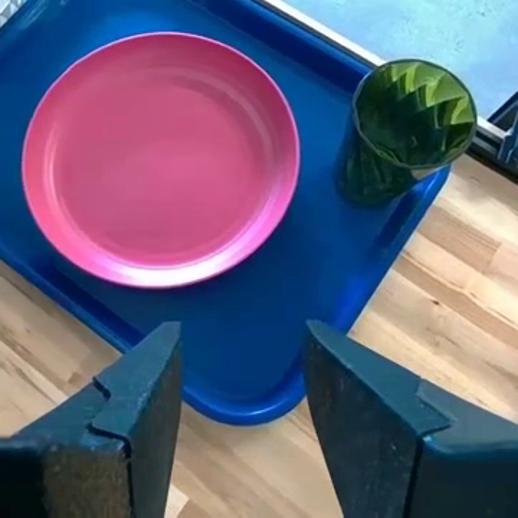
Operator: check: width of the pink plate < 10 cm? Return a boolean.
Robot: False
